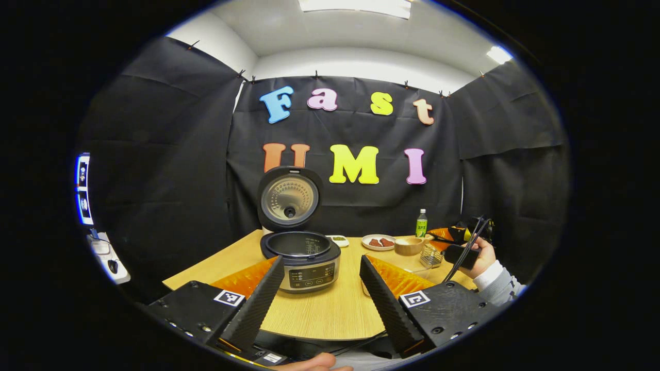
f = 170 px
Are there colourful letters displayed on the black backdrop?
Yes, colourful letters are displayed on the black backdrop.
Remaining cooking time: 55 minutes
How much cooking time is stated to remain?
The stated remaining cooking time is 55 minutes.
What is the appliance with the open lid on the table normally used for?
It is normally used for cooking rice.
Any idea how far the round silver rice cooker seen at column 308, row 263 is from the point at column 351, row 134 (centimeters)? Reply in plain English.
They're about 103.6 cm apart.
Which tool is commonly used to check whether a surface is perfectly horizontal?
A spirit level
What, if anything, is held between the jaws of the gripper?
The gripper is not holding anything between its jaws.
